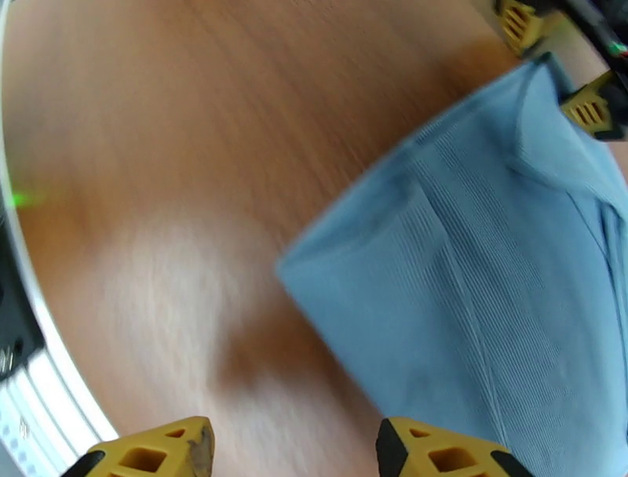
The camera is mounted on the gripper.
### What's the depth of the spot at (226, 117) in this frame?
It's about 12.7 centimetres away.

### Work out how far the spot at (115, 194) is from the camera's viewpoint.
12.6 centimetres.

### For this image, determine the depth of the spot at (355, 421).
I'd say 13.3 centimetres.

